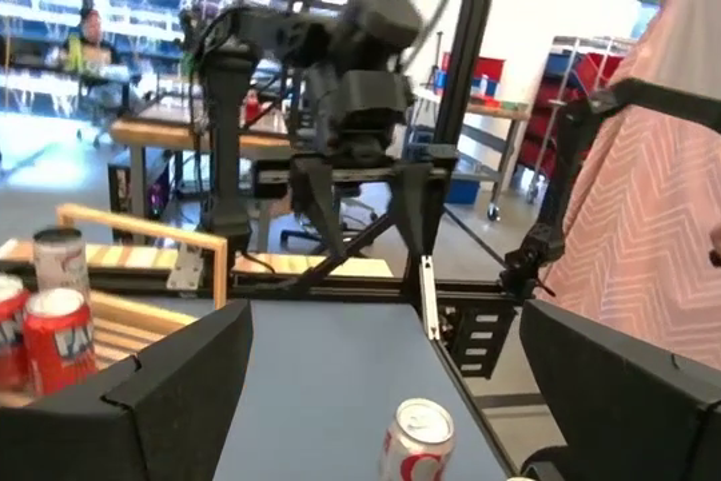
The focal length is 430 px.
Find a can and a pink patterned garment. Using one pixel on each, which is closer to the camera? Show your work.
Can: pixel (418, 436), depth ≈ 36.2 cm
Pink patterned garment: pixel (661, 181), depth ≈ 167.6 cm
Comparison: 36.2 < 167.6
Closer to the camera: can
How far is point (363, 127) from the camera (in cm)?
39.1
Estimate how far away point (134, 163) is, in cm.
182.5
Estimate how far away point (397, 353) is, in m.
0.71
